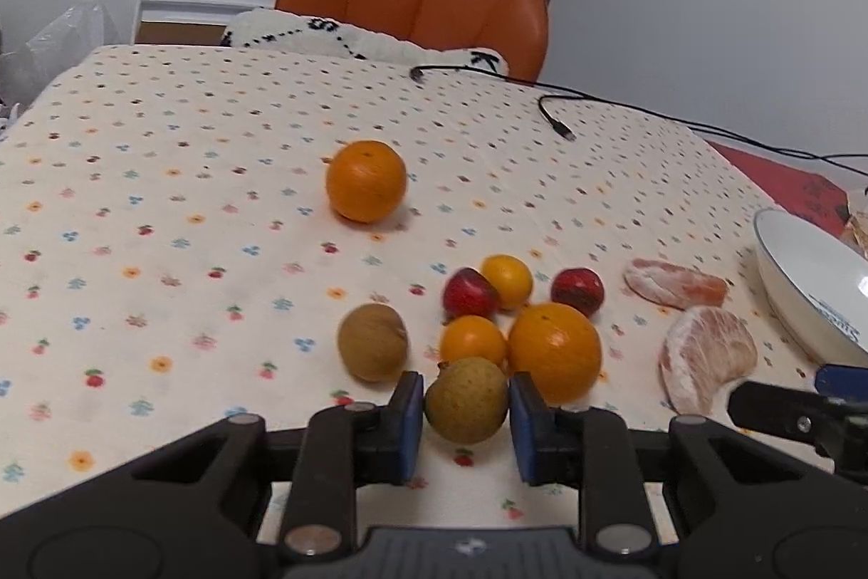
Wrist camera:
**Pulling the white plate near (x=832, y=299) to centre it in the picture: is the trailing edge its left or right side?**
right

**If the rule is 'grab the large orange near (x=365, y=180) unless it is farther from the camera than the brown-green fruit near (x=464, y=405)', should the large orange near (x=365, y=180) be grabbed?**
no

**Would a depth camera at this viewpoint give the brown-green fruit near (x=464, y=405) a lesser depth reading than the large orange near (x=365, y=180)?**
yes

